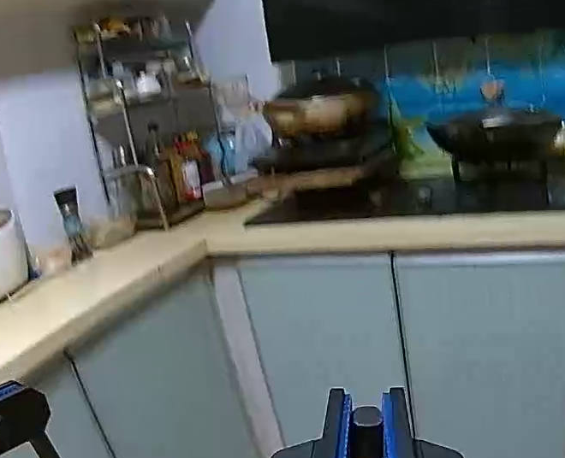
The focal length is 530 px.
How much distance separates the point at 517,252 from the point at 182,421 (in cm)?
78.5

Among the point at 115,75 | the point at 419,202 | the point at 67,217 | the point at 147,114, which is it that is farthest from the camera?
the point at 147,114

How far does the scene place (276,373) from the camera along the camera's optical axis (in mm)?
1248

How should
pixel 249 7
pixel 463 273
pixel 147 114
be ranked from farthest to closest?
pixel 249 7 → pixel 147 114 → pixel 463 273

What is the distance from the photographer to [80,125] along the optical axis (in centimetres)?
136.9

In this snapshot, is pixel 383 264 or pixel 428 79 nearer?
pixel 383 264

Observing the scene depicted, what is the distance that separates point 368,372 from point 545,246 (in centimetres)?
48.0

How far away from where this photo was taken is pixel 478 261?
93.5 centimetres

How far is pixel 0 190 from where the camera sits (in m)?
1.191

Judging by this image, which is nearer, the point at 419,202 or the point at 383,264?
the point at 383,264

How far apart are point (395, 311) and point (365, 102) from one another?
510 mm

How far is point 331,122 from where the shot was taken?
1.210m

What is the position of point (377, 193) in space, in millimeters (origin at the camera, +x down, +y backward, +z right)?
(-87, -1264, 230)

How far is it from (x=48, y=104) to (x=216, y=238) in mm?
597

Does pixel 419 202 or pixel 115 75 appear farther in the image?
pixel 115 75

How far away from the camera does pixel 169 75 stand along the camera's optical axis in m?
1.501

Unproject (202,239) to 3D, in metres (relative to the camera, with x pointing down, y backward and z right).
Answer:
(0.023, -1.199, -0.183)

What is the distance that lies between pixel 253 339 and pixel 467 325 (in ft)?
1.681

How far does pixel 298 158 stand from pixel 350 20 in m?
0.445

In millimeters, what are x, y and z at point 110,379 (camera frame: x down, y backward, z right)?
(274, -931, -333)

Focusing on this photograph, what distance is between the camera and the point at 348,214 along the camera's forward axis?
113.4cm

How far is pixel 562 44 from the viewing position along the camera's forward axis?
1.206m

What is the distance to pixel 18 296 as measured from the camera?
1.070 meters
